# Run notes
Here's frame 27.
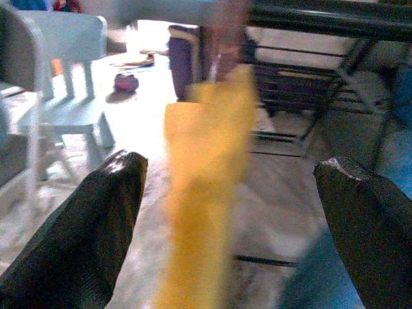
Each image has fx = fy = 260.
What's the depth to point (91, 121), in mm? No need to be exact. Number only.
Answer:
1005
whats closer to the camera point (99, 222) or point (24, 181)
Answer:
point (99, 222)
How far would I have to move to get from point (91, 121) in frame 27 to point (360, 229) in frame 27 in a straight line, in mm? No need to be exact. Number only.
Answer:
1057
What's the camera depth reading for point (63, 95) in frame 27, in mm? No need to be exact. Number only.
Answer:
1131
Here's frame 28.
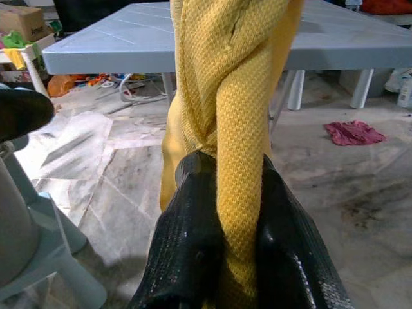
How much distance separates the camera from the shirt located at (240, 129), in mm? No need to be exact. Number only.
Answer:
59
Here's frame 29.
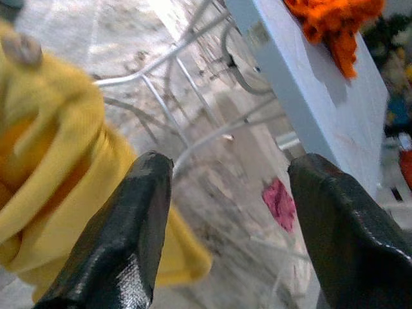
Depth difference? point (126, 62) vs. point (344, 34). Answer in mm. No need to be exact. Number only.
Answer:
568
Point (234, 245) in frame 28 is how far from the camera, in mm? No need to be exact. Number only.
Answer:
57
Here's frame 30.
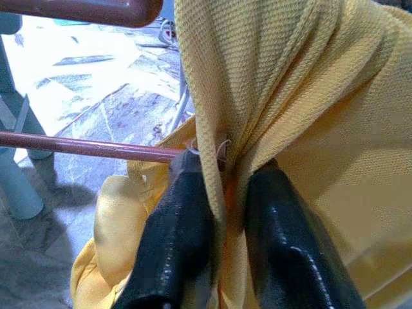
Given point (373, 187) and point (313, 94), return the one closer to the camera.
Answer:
point (313, 94)
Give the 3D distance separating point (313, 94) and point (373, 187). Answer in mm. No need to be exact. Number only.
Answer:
59
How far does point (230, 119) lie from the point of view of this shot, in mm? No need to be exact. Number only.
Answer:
75
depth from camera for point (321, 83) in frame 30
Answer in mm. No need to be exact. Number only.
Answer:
71
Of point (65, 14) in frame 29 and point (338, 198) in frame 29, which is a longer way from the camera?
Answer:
point (65, 14) in frame 29
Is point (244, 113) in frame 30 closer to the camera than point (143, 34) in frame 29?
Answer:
Yep.
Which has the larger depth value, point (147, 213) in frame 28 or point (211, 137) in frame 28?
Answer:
point (147, 213) in frame 28
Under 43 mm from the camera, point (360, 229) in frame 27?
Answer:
Nope.
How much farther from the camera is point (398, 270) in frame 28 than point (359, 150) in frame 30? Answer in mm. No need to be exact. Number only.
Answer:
758
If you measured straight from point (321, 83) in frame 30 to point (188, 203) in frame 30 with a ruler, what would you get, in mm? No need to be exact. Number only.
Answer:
48
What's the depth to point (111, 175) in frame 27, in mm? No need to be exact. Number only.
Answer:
75
